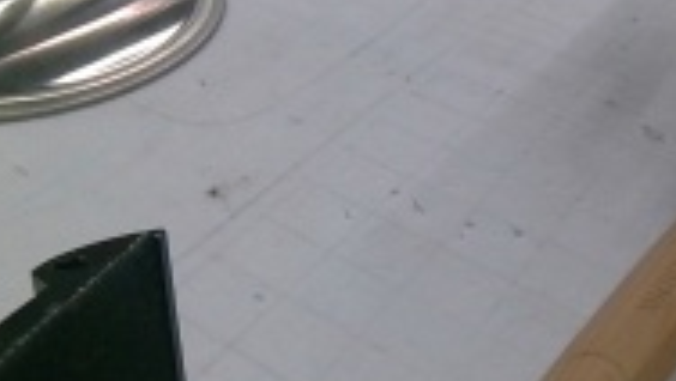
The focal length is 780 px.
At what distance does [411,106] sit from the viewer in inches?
10.69

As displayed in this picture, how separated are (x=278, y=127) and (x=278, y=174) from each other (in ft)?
0.078

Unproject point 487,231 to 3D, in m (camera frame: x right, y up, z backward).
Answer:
(0.044, -0.012, -0.223)

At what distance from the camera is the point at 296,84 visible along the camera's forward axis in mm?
281

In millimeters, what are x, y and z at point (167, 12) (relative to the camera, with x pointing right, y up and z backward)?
(-62, 67, -312)

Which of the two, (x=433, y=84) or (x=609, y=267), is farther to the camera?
(x=433, y=84)

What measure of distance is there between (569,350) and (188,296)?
0.097 metres

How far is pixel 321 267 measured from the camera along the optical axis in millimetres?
214

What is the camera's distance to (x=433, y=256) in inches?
8.51

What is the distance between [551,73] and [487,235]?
0.095 metres

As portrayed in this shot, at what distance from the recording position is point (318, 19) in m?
0.317

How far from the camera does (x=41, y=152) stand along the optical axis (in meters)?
0.252

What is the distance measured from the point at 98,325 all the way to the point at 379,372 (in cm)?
11.5

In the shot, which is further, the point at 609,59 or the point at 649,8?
the point at 649,8

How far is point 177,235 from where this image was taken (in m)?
0.224

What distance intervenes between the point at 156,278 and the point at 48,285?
0.54 inches

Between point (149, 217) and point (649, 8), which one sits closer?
point (149, 217)

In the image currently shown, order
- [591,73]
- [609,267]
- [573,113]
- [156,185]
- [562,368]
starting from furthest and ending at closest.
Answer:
1. [591,73]
2. [573,113]
3. [156,185]
4. [609,267]
5. [562,368]

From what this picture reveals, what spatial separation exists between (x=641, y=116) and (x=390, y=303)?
0.127 meters

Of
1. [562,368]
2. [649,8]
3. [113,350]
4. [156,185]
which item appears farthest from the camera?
[649,8]

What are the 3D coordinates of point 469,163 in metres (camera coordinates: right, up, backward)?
(0.042, 0.009, -0.247)

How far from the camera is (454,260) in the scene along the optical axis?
21.5cm

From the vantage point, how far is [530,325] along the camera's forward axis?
19.6 cm
